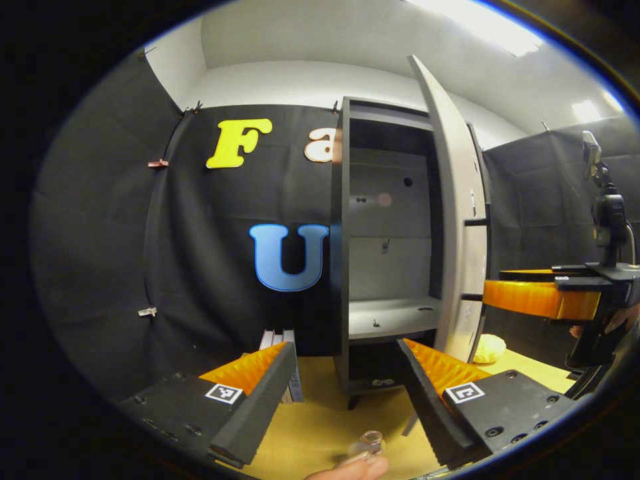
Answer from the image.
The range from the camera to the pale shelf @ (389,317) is 0.519 m.
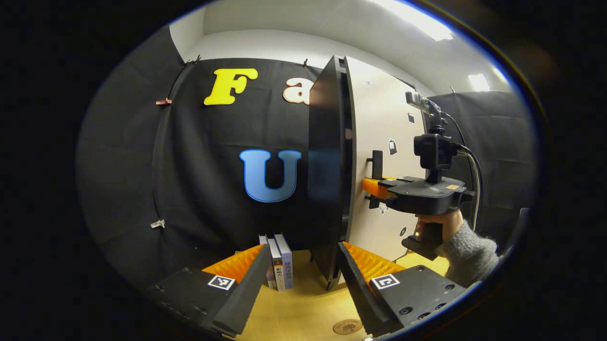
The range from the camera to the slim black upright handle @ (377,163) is 0.313 m.
